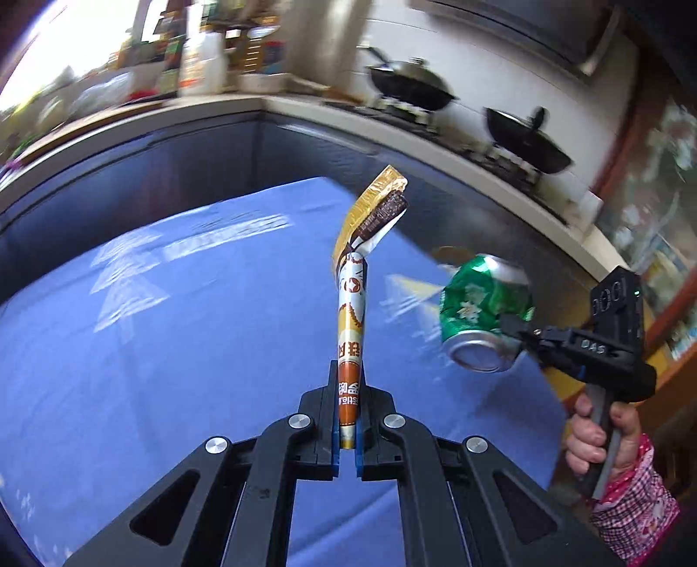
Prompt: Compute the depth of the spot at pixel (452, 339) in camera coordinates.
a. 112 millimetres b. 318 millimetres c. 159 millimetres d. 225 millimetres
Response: d.

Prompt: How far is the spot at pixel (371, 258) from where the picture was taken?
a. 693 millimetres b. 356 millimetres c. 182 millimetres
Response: b.

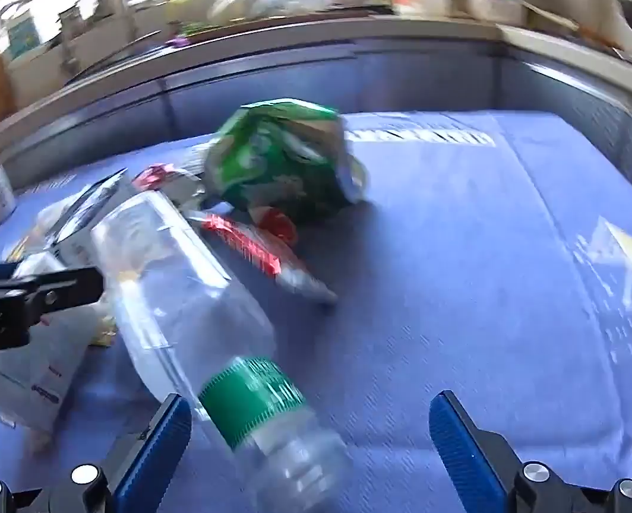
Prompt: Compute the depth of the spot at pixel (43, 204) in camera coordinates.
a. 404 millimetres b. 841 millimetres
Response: a.

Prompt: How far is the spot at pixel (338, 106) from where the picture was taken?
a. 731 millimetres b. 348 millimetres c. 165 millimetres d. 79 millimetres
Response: a.

